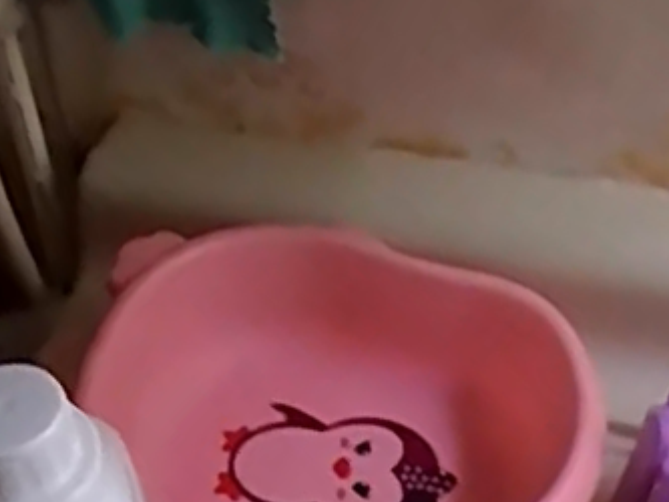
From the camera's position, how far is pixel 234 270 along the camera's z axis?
2.430 feet

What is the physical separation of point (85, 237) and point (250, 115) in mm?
152

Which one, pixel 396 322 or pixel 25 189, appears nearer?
pixel 396 322

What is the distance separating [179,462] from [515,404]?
0.691 ft

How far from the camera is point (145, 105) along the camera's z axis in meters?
0.844

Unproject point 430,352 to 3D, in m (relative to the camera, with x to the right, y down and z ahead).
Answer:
(0.061, 0.064, 0.744)

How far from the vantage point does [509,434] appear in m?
0.685

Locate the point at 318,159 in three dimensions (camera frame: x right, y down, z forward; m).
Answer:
(-0.012, -0.067, 0.869)

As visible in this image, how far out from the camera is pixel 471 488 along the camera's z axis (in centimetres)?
70.2

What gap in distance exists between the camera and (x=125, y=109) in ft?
2.754

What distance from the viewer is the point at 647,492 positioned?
2.067 feet

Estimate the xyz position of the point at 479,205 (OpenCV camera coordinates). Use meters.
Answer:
(0.101, -0.032, 0.827)

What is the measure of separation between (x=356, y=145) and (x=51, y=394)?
1.453 ft

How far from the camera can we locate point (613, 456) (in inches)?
26.32

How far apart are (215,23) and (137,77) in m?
0.140

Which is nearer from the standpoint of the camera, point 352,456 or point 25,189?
point 352,456

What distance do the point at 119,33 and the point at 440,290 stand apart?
0.827 feet

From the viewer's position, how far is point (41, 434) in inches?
16.40

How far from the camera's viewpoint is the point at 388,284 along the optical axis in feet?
2.458

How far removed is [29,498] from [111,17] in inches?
14.83
